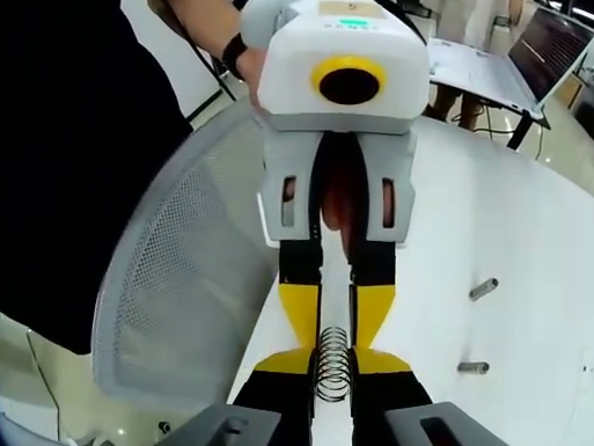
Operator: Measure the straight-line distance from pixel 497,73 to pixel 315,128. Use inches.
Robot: 22.5 inches.
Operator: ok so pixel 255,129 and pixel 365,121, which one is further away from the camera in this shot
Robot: Pixel 255,129.
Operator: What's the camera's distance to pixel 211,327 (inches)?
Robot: 11.7 inches.
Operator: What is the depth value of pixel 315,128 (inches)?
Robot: 4.8 inches.
